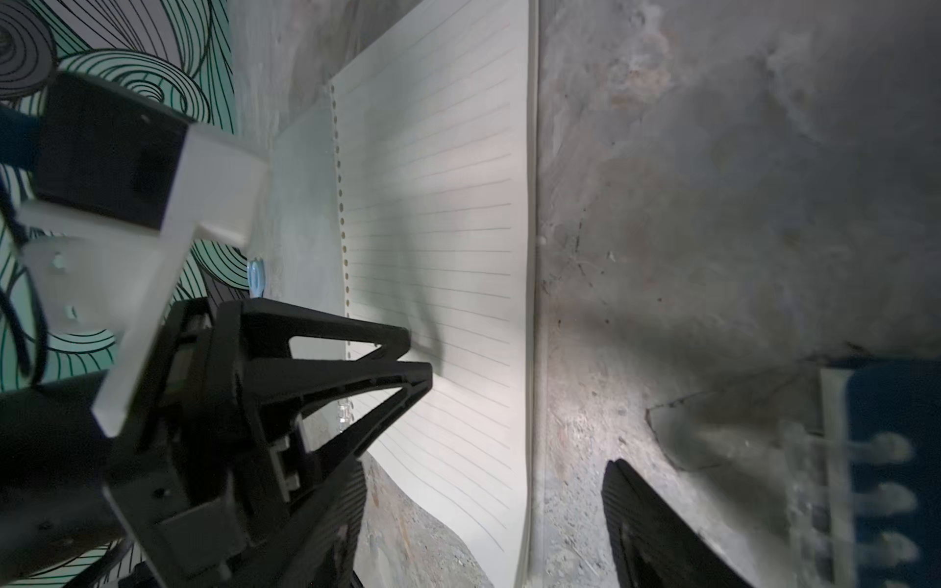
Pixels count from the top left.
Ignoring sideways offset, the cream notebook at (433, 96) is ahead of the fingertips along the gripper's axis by 0.13 m.
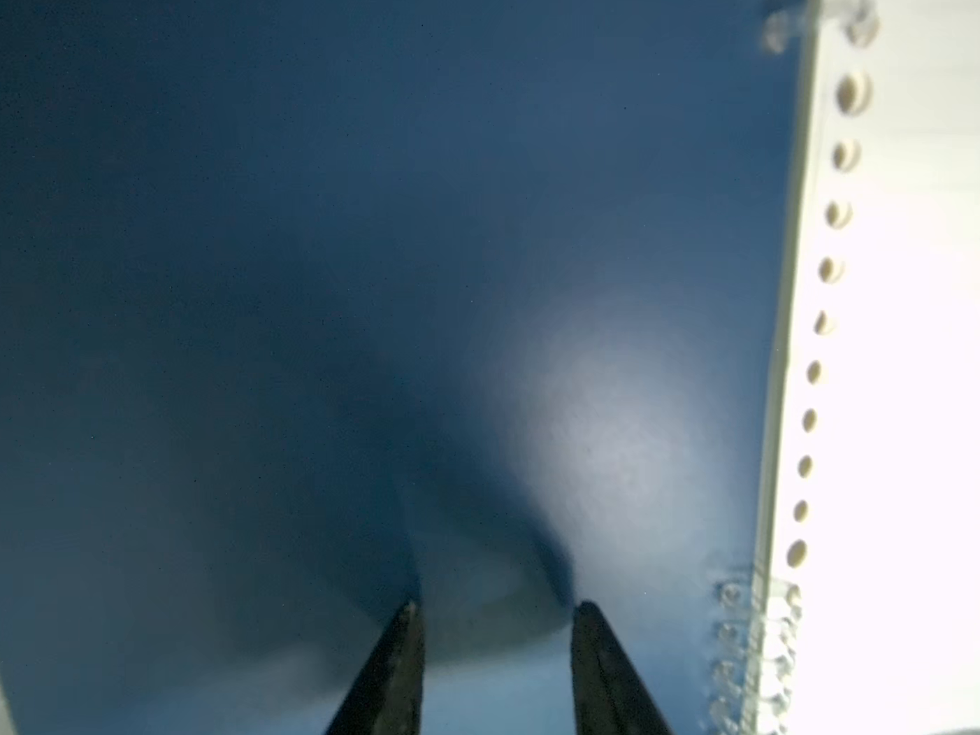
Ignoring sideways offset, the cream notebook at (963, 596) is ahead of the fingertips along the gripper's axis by 0.02 m.
